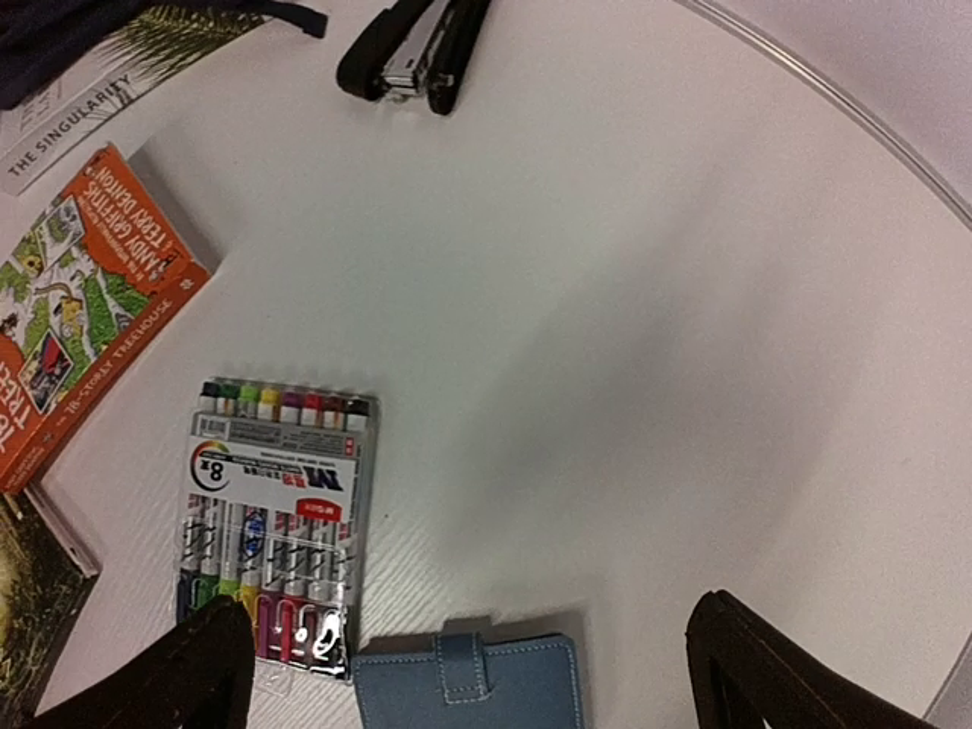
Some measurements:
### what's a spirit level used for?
checking if a surface is level

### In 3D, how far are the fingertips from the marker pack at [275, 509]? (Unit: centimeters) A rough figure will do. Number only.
17

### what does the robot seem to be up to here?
it looks like the open gripper is hovering over a table, maybe about to pick something up or tidy.

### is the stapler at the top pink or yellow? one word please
black

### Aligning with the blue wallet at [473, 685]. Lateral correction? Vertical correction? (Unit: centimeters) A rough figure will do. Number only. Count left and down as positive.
[0, 13]

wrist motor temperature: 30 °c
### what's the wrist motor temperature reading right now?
the wrist motor is reading 30 °c.

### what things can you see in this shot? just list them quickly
books, a stapler, a pack of markers, a blue stitched case, gripper fingers, a white table

